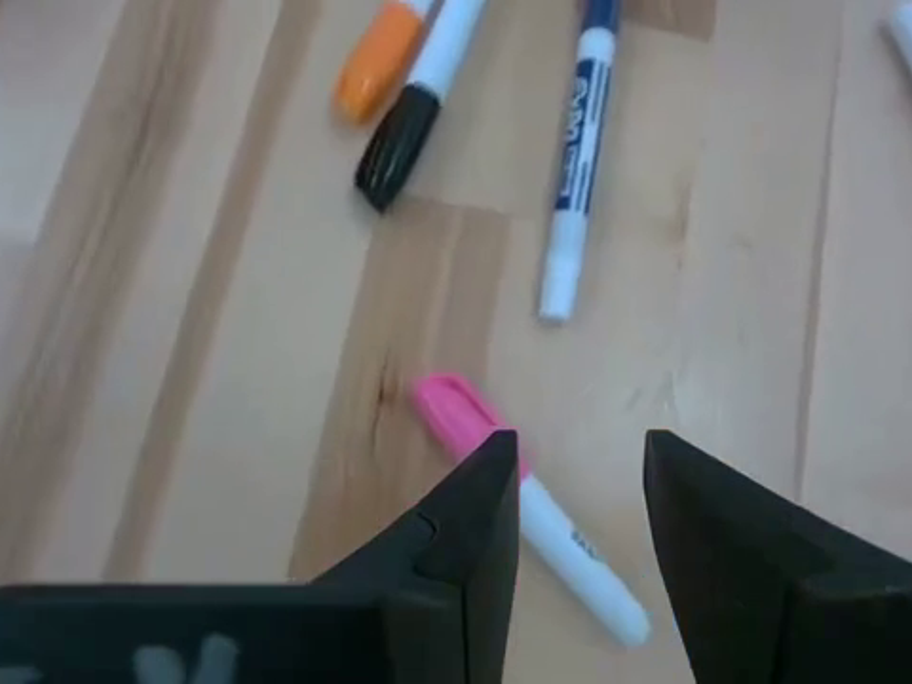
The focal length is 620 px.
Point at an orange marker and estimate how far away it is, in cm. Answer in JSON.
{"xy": [379, 59], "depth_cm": 17.4}
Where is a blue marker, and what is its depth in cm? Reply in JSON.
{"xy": [599, 38], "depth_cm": 18.3}
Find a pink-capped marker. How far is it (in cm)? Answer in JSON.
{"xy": [464, 418], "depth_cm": 15.9}
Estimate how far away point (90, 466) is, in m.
0.155
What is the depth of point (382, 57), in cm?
17.5
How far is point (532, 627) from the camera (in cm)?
15.9
